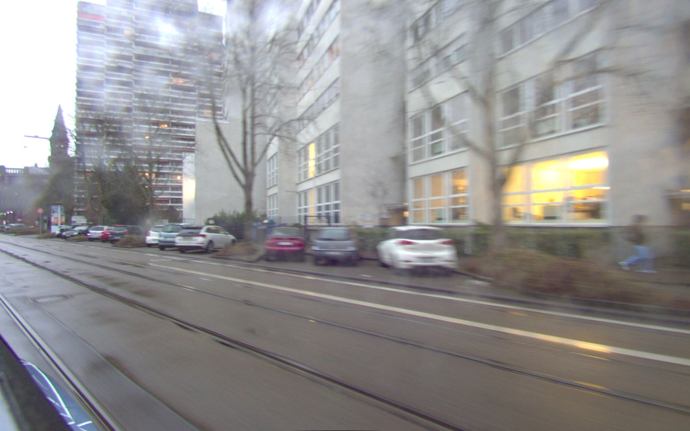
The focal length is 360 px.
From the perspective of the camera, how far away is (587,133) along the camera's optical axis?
45.9 ft

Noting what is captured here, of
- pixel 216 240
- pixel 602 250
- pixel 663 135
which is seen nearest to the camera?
pixel 602 250

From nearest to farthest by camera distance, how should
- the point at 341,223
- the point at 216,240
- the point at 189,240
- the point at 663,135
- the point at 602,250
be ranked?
the point at 602,250
the point at 663,135
the point at 189,240
the point at 216,240
the point at 341,223

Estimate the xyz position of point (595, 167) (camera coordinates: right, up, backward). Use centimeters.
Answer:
(1324, 235, -1859)

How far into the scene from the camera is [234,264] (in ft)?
46.2

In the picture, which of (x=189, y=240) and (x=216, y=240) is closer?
(x=189, y=240)

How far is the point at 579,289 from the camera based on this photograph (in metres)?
6.96

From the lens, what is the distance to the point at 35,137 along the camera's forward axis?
30938 millimetres

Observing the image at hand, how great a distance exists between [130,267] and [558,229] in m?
16.9

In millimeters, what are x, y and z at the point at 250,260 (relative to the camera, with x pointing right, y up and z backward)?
(-3618, -1839, -14537)

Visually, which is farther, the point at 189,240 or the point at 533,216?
the point at 189,240

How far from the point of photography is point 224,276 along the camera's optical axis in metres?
10.8

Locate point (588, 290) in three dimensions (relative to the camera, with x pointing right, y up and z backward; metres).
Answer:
(4.74, -1.41, -6.83)

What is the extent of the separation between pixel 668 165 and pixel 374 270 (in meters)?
12.6

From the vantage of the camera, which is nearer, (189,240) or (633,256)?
(633,256)

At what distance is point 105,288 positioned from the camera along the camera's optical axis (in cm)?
865

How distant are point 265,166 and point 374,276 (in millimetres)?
30630

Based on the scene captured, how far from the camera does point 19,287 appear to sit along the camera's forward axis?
892 cm

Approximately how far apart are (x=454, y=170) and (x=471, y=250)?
5.20 metres

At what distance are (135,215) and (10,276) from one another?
117ft

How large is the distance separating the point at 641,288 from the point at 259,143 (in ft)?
120

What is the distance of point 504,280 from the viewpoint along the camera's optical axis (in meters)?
8.76

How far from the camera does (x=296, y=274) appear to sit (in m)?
11.5
